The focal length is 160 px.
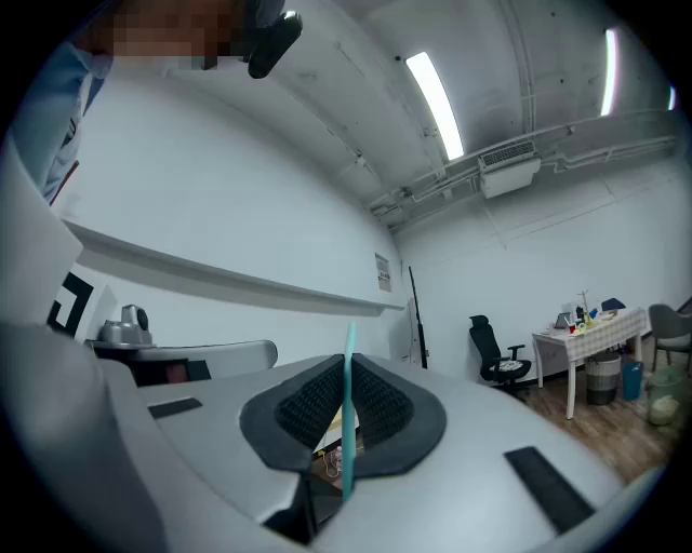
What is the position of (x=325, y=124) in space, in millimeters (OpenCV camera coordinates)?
(-225, -1539, 1318)

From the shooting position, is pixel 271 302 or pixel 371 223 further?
pixel 371 223

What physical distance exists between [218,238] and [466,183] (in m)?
3.574

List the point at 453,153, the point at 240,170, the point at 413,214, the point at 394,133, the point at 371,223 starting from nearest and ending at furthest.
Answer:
the point at 240,170 < the point at 453,153 < the point at 394,133 < the point at 371,223 < the point at 413,214

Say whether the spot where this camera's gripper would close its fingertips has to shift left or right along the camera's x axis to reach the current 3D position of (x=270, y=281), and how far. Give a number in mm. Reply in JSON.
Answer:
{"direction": "left", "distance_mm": 521}

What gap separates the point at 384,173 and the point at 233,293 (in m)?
2.497

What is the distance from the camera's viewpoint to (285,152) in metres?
1.480

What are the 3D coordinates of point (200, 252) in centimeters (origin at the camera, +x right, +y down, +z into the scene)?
(-82.6, -12.4, 72.7)

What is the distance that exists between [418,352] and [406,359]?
253 mm

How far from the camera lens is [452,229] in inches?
98.36

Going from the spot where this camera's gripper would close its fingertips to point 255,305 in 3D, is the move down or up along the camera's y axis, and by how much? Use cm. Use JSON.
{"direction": "down", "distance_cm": 16.8}

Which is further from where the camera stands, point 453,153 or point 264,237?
point 453,153

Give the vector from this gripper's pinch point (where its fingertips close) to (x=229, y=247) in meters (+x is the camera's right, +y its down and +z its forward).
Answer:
(-0.721, -0.216, 0.764)

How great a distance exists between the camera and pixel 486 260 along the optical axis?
6.795 feet

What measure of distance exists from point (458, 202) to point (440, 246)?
90.6 centimetres

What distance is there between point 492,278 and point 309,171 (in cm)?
292.6

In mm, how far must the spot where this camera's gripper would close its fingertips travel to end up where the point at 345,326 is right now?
1691

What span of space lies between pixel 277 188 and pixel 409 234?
253.9 centimetres

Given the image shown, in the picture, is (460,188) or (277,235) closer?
(277,235)

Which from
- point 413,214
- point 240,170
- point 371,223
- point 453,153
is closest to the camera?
point 240,170

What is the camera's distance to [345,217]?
6.639 feet

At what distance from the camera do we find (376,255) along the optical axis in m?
2.435

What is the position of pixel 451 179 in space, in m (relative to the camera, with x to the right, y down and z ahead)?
(1.610, -1.473, 2.078)

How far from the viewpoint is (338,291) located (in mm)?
1547

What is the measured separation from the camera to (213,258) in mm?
779

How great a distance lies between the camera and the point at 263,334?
1043 millimetres

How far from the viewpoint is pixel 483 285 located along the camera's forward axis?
203.9 centimetres
